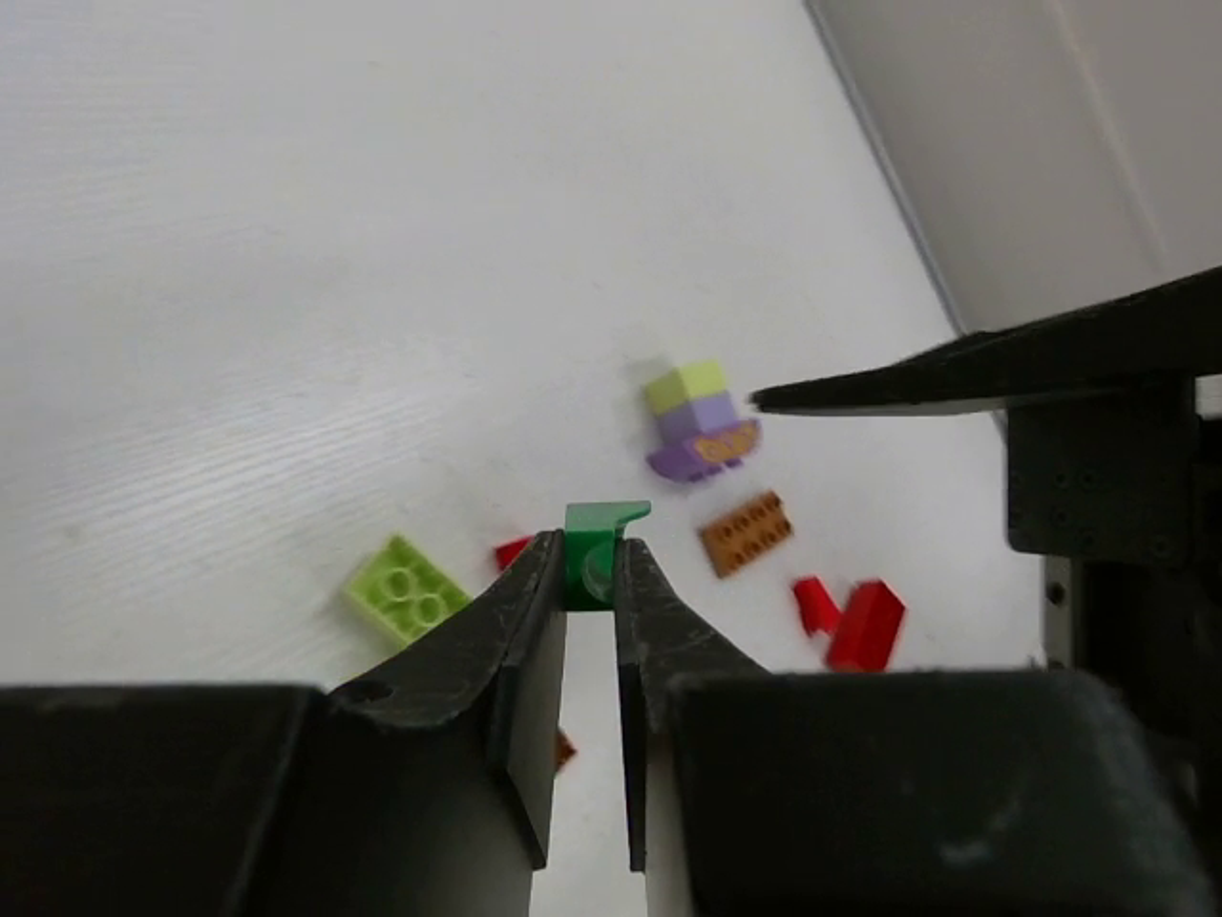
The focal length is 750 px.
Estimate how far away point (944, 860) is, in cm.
2.9
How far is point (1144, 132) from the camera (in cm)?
57.4
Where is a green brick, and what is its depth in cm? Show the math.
Pixel: (697, 381)
Edge pixels: (648, 398), (722, 372)
Apparent span = √((722 - 648)² + (398 - 372)²) = 78 px
True span ≈ 4.4 cm
Distance from the camera = focal length × true span / apparent span = 750 × 4.4 / 78 = 42.3 cm
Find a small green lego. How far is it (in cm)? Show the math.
Pixel: (401, 591)
Edge pixels: (380, 623), (432, 565)
Apparent span = √((432 - 380)² + (623 - 565)²) = 78 px
True span ≈ 3.1 cm
Distance from the camera = focal length × true span / apparent span = 750 × 3.1 / 78 = 29.8 cm
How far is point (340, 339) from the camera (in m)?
0.328
